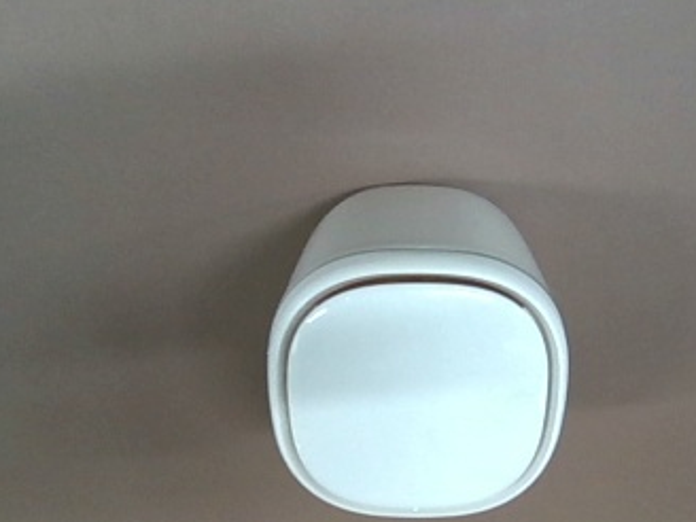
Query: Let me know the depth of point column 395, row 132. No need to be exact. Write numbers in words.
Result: Four hundred fifty-two millimetres.
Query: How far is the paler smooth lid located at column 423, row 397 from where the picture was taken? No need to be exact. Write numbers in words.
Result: Three hundred fifty-five millimetres.
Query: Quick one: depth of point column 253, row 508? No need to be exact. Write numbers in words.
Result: Five hundred fifty-two millimetres.
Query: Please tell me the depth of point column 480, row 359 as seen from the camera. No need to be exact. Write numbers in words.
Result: Three hundred forty-seven millimetres.
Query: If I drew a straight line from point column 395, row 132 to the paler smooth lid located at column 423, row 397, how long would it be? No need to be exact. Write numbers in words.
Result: One hundred sixty-one millimetres.
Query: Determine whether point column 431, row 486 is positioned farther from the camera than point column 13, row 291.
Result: No.
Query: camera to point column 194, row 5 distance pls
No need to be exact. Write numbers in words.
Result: Four hundred thirty-seven millimetres.
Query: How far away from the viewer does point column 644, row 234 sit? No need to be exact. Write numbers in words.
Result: Four hundred sixty millimetres.
